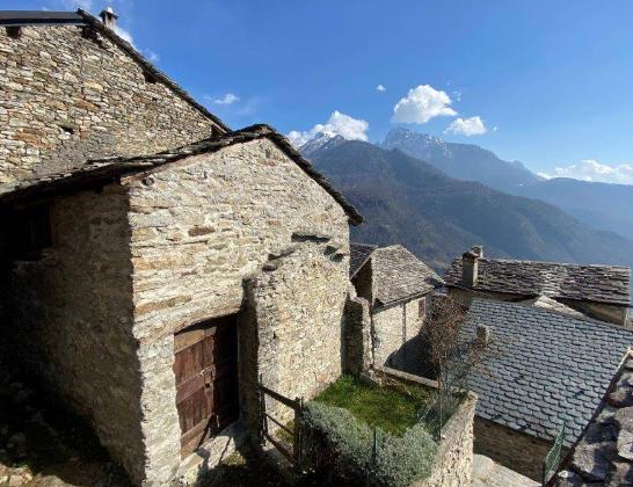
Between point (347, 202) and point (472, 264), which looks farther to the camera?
point (472, 264)

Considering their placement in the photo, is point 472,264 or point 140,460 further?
point 472,264

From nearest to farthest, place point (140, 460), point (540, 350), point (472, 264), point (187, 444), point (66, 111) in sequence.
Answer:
1. point (140, 460)
2. point (187, 444)
3. point (66, 111)
4. point (540, 350)
5. point (472, 264)

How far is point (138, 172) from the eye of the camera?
4.80 metres

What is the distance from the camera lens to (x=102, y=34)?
858 cm

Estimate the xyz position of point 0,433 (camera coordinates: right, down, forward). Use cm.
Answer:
(-519, 311, 607)

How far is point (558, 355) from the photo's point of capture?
12.0m

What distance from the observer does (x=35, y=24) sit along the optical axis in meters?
7.54

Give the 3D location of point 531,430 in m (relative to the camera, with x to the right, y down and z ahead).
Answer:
(6.14, 5.33, 10.18)

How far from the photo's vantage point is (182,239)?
5417mm

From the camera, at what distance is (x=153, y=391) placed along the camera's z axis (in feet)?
17.2

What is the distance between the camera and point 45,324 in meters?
6.72

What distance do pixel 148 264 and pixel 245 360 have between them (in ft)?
9.53

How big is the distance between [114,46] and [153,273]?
706 centimetres

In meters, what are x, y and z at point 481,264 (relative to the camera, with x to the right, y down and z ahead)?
(10.57, 1.36, 22.56)

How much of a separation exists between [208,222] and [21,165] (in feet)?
15.4

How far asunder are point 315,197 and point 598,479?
649cm

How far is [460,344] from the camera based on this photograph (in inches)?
529

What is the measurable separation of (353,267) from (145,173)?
1235 centimetres

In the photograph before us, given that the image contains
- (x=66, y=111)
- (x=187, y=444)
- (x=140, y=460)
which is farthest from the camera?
(x=66, y=111)

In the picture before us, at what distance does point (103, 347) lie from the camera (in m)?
5.57

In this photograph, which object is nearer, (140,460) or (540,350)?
(140,460)

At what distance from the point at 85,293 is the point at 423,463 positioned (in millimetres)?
6038
